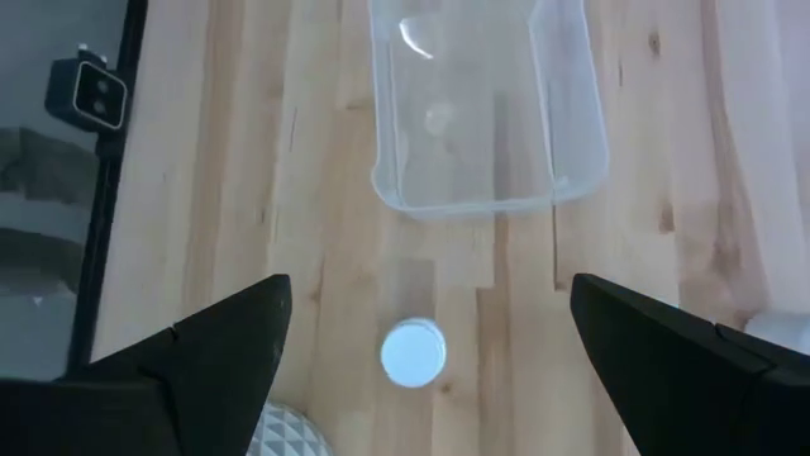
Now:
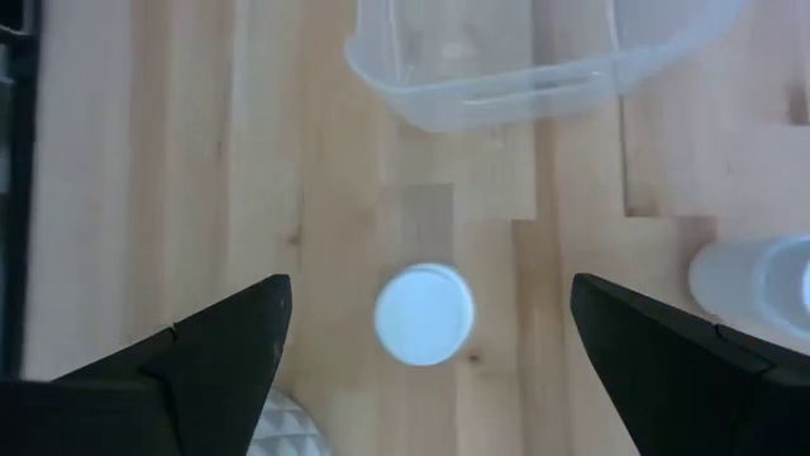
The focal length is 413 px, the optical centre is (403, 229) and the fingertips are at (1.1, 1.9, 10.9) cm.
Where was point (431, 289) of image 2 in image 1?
[417, 337]
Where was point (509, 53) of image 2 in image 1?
[477, 182]
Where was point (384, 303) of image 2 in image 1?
[384, 347]
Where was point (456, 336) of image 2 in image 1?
[434, 369]
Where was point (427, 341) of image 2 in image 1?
[416, 371]
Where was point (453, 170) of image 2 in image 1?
[435, 251]
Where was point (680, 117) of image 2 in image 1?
[592, 223]
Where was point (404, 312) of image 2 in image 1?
[401, 352]
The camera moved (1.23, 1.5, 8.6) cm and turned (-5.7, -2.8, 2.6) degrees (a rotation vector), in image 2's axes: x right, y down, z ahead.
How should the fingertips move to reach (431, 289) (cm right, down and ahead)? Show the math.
In image 1: (417, 337)
Lens distortion: small, but the point shifts too little to triangulate reliably
Estimated depth ≈ 15.2 cm
Right of the camera = (x - centre x) · depth / focal length = (431 - 403) · 15.2 / 413 = 1.0 cm
Down from the camera = (y - centre y) · depth / focal length = (289 - 229) · 15.2 / 413 = 2.2 cm
Offset = (right, down, depth) - fingertips = (1.0, 2.2, 15.2) - (1.1, 1.9, 10.9) = (-0.1, 0.3, 4.3) cm
If I closed now, would that point be between the fingertips? no
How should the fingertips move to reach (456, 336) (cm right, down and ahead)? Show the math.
In image 1: (434, 369)
Lens distortion: small
With the camera's turn undone = (434, 369) rotated by (5.7, 2.8, -2.6) degrees = (459, 323)
Parallax in y = 323 - 336 = -13 px
Pixels from centre = 323 - 229 = 94 px
Depth = (focal length · move down - pixels from centre · move ahead) / parallax = (413 · 1.5 - 94 · 8.6) / (-13) = (619.5 - 808.4) / (-13) = -188.9 / (-13) = 14.5 cm
Right of the camera = (x - centre x) · depth / focal length = (456 - 403) · 14.5 / 413 = 1.9 cm
Down from the camera = (y - centre y) · depth / focal length = (336 - 229) · 14.5 / 413 = 3.8 cm
Offset = (right, down, depth) - fingertips = (1.9, 3.8, 14.5) - (1.1, 1.9, 10.9) = (0.8, 1.9, 3.6) cm
If I closed now, would that point be between the fingertips? no
